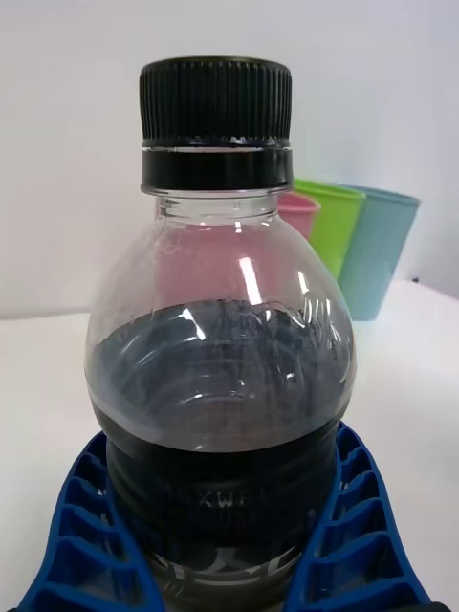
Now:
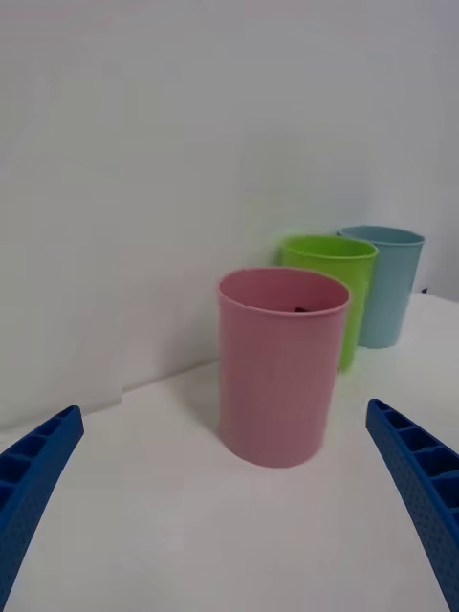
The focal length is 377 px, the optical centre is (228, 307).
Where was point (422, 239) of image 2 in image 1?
[417, 201]
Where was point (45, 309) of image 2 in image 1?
out of view
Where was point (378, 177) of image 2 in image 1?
[380, 132]
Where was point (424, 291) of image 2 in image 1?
[415, 280]
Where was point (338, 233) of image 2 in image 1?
[326, 187]
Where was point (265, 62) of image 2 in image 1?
out of view
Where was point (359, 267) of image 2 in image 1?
[340, 208]
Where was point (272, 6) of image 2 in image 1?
out of view
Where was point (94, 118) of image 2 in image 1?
out of view
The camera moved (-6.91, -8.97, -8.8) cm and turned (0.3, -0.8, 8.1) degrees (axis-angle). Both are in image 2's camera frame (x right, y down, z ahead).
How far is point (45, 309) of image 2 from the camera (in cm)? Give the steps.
Match in image 1: out of view, so can't triangulate
Depth by eye: about 51.5 cm
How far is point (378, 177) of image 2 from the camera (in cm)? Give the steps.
Match in image 1: (380, 132)
Lens distortion: small
With the camera's turn undone = (380, 132) rotated by (-0.3, 0.8, -8.1) degrees = (360, 113)
Parallax in y = 113 - 177 = -64 px
Pixels from centre = 113 - 307 = -194 px
Depth = (focal length * move down - pixels from centre * move ahead) / parallax = (377 * (-8.97) - (-194) * (-8.8)) / (-64) = (-3381.69 - 1707.2) / (-64) = -5088.89 / (-64) = 79.5 cm
